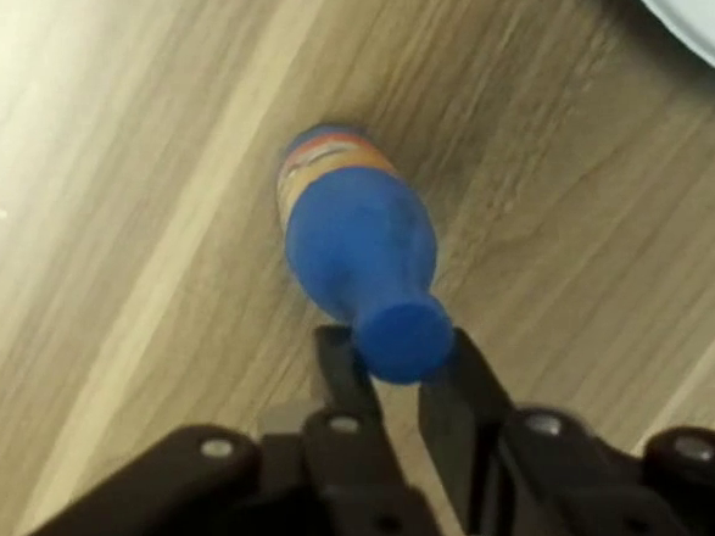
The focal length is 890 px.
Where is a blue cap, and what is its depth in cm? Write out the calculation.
Pixel: (402, 340)
Edges: (358, 352), (452, 330)
Size in the image = √((452 - 358)² + (352 - 330)²) = 97 px
Physical size ≈ 1.6 cm
Distance from the camera = focal length · physical size / size in the image = 890 · 1.6 / 97 = 14.7 cm
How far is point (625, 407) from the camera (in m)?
0.278
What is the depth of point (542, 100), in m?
0.246
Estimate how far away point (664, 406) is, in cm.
27.8
